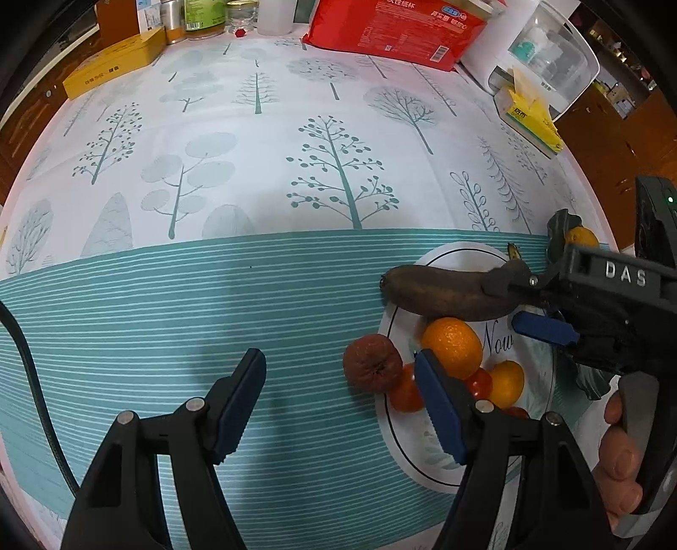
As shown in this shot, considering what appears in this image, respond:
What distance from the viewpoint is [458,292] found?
0.469 ft

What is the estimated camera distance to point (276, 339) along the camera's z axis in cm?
14.3

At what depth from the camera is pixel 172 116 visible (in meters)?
0.175

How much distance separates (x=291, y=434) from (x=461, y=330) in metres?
0.111

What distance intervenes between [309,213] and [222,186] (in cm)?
6.7

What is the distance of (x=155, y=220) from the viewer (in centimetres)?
14.5

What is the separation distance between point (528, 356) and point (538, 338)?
4.2 centimetres

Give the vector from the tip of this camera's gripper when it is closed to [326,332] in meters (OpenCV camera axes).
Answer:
(-0.006, -0.008, 0.019)

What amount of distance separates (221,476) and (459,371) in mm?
150

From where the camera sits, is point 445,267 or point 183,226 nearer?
point 183,226

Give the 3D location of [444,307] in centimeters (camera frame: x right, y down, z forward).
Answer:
(6.3, 1.2, 14.2)

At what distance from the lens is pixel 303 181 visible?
0.178 meters

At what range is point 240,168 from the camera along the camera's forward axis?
0.170 metres

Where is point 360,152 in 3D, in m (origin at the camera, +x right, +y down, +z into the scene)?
(0.020, -0.114, 0.200)

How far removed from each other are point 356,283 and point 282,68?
0.280m

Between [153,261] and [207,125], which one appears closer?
[153,261]

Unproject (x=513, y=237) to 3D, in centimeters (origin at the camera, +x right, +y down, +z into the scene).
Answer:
(17.7, -5.0, 21.5)

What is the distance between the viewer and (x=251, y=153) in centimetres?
17.7

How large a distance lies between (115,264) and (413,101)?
0.348 m

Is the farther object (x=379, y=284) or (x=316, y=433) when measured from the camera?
(x=379, y=284)

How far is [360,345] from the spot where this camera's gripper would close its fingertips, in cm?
1.3

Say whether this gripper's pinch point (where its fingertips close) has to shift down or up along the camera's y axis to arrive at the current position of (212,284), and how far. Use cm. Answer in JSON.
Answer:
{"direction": "up", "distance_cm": 3.6}

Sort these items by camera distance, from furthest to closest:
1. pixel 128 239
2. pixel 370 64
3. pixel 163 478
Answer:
1. pixel 370 64
2. pixel 128 239
3. pixel 163 478

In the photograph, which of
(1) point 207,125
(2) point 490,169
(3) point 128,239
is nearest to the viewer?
(3) point 128,239

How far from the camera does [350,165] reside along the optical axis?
7.57 inches

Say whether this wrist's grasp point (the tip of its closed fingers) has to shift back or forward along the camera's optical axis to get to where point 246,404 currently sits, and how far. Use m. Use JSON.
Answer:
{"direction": "back", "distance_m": 0.043}

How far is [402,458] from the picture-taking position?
135 millimetres
